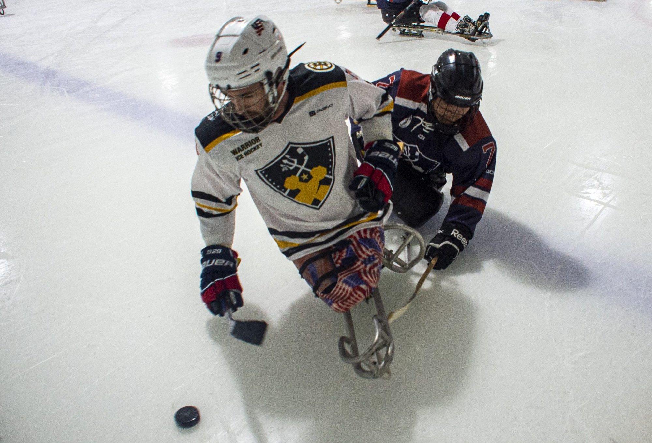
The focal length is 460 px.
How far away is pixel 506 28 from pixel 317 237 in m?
4.04

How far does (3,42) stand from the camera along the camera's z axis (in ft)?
16.8

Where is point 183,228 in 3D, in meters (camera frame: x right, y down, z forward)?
(-0.70, 0.04, 2.23)

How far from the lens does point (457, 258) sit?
1.95 m

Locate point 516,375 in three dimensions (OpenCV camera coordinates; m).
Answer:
(0.63, 0.51, 1.50)

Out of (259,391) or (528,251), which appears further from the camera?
(528,251)

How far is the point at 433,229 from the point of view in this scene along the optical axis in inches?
84.4

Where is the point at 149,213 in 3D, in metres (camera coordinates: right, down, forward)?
(-0.90, -0.04, 2.33)

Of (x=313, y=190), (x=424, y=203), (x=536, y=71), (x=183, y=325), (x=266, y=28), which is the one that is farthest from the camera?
(x=536, y=71)

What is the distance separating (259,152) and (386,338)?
27.5 inches

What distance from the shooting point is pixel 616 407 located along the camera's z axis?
1.39 m

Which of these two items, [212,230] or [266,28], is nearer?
[266,28]

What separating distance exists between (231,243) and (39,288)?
1.00m

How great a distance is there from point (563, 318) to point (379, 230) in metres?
0.75

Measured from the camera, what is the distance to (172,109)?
11.0ft

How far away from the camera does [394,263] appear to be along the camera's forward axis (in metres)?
1.93

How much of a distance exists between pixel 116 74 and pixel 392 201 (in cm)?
317

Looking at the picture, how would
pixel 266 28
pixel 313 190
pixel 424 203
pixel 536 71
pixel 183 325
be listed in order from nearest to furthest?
pixel 266 28, pixel 313 190, pixel 183 325, pixel 424 203, pixel 536 71

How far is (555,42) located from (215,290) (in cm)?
406

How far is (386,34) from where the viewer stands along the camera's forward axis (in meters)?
4.75

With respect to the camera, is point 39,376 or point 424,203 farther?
point 424,203

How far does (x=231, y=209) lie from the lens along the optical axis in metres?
1.51

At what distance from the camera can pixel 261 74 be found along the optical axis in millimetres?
1197
